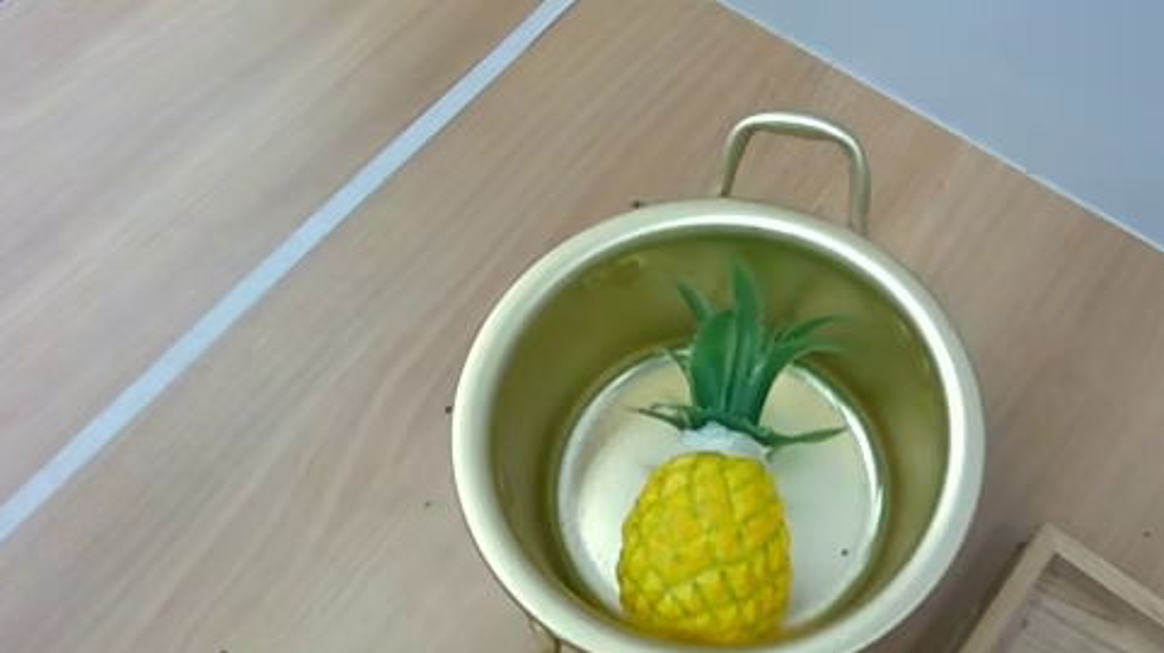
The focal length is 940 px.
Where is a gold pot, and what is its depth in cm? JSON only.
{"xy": [552, 463], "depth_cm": 34.8}
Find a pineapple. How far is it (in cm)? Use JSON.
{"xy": [707, 540], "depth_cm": 29.1}
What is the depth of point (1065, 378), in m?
0.377
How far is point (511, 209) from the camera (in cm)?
40.8
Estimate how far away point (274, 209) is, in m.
0.408
